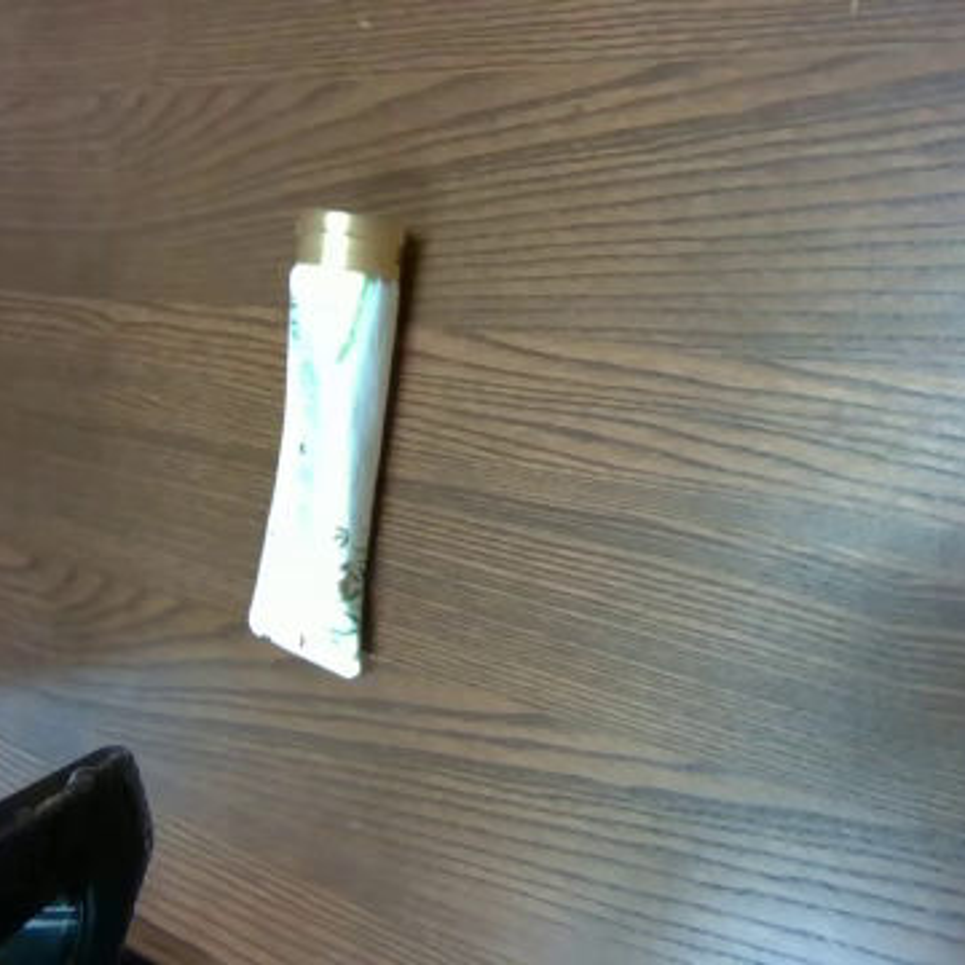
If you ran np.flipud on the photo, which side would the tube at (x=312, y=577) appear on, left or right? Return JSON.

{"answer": "left"}

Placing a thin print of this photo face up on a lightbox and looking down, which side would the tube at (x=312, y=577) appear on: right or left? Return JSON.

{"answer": "left"}

